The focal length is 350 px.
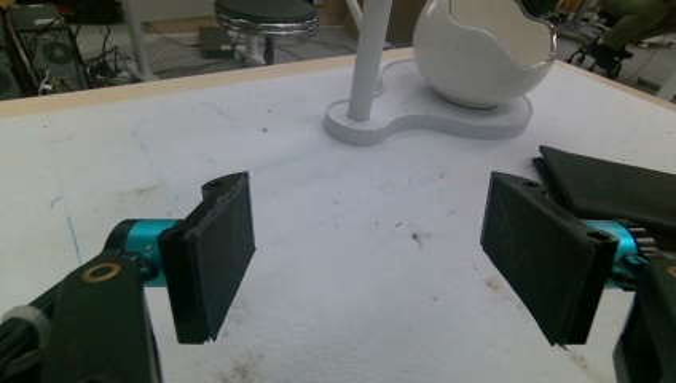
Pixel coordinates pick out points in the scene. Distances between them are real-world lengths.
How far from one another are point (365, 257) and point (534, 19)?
1.045 feet

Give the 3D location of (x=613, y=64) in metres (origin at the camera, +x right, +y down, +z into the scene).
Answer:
(2.212, -1.023, 2.764)

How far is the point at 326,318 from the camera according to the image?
6.76 inches

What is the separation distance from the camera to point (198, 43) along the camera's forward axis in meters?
2.082

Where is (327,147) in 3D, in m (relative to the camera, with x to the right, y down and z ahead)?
(-0.009, -0.037, 0.288)

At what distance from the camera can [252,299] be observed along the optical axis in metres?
0.175

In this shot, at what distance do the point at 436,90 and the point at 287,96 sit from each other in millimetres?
151

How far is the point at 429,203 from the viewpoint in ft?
0.819

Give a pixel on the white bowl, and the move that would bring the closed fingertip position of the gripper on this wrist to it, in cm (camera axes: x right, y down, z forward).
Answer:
(479, 55), offset (11.0, -12.4, 18.0)

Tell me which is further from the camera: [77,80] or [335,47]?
[335,47]

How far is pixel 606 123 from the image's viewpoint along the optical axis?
402 mm

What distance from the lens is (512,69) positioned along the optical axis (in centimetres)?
29.5

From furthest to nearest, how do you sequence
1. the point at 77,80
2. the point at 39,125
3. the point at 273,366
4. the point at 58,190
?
1. the point at 77,80
2. the point at 39,125
3. the point at 58,190
4. the point at 273,366

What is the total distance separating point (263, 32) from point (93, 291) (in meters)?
1.043

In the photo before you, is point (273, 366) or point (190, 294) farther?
point (273, 366)

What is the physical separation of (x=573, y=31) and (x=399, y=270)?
14.336 feet

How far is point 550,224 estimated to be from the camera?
0.078 meters

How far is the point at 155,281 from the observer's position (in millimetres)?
77
